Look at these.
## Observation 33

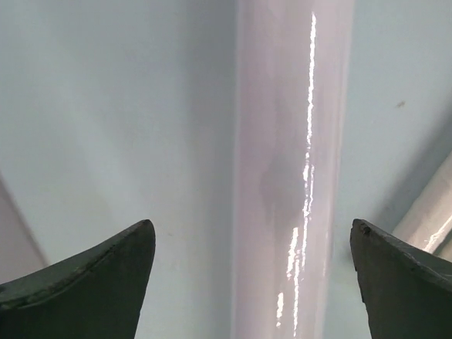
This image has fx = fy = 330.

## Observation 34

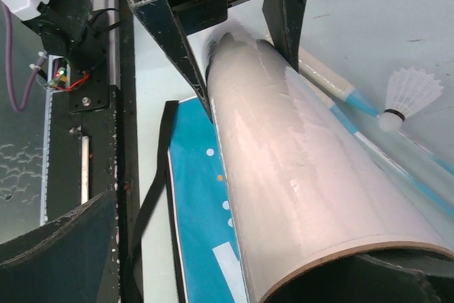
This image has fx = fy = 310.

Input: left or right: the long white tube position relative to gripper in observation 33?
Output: Right
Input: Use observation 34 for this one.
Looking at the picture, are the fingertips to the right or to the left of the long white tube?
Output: Left
